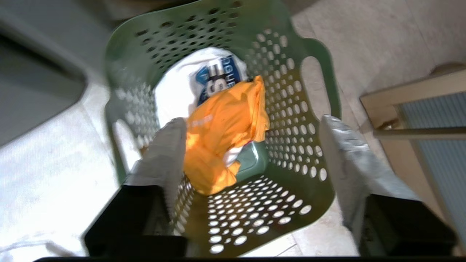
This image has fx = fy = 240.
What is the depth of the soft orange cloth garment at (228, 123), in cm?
53.4
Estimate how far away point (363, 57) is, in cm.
73.0
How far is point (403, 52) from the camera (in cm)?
75.3
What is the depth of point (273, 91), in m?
0.514
